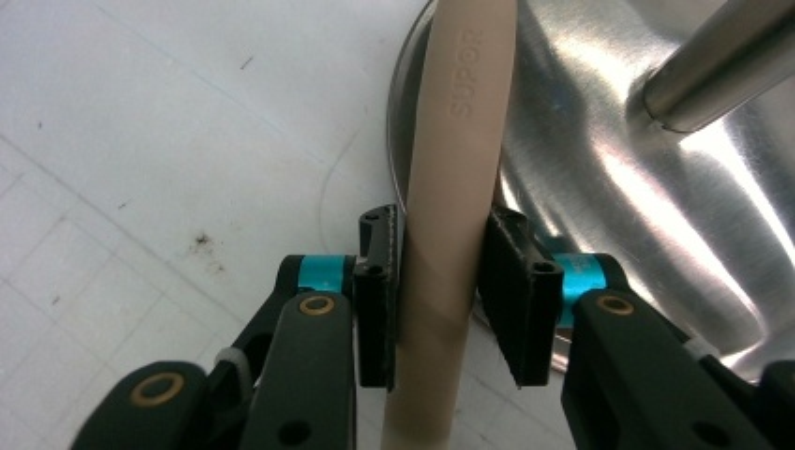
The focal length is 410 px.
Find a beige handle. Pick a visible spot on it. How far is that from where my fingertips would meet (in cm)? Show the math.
Where the fingertips would meet: at (430, 247), depth: about 11.2 cm
Beige handle: at (465, 89), depth: about 8.3 cm
Ahead = object depth - fingertip depth = 8.3 - 11.2 = -2.9 cm
Right of the fingertips: about 0.5 cm
Down from the fingertips: about -3.4 cm
Distance = sqrt(ahead^2 + right^2 + down^2) = sqrt((-2.9)^2 + 0.5^2 + (-3.4)^2) = 4.5 cm
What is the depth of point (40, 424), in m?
0.109
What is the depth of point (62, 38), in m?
0.130
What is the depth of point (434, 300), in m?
0.085
